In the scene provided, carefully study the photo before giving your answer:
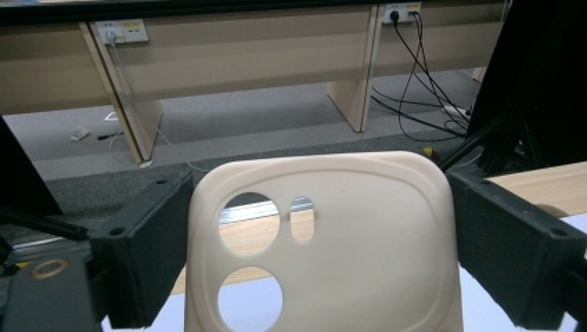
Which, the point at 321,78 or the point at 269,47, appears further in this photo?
the point at 321,78

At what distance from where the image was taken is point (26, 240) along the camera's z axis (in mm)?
1160

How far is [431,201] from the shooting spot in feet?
0.29

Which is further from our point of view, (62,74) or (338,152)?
(338,152)

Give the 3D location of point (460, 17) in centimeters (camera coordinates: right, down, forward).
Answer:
(79.1, -70.8, 141.1)

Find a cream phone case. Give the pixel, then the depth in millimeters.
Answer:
(360, 242), 89 millimeters

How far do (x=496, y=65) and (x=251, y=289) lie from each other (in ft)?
4.12

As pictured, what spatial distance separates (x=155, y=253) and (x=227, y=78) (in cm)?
148.9

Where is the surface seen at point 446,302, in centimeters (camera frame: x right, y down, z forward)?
(4.6, 4.1, 8.9)

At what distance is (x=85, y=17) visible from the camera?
3.121 feet

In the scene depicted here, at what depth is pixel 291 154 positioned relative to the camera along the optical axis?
1597mm

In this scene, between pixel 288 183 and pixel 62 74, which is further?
pixel 62 74

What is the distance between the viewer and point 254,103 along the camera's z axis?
83.19 inches

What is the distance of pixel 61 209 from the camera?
1.31 metres

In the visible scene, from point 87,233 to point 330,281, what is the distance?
136.4 centimetres

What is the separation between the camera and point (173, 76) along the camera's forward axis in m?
1.39

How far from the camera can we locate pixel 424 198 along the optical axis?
3.51 inches

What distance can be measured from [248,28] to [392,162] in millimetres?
1399
